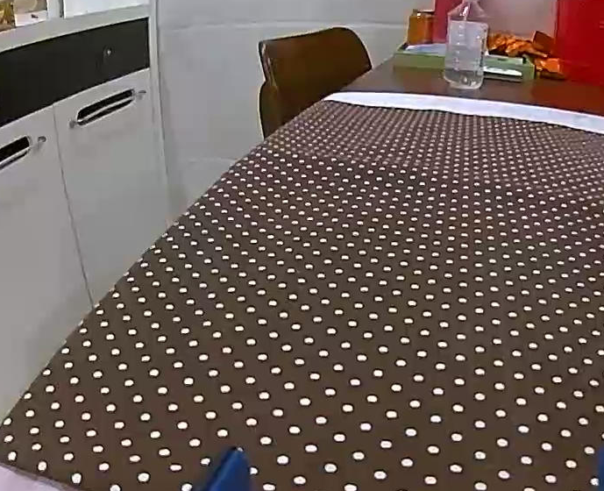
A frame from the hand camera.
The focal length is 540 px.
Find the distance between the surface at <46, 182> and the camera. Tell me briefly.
1145 millimeters from the camera.
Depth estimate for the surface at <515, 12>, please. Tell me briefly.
Close to 1178 millimeters.
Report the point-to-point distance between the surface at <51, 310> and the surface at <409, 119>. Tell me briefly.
Best guess: 985 millimeters.
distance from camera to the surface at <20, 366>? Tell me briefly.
1103 millimeters, roughly.
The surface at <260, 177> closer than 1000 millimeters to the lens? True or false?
True
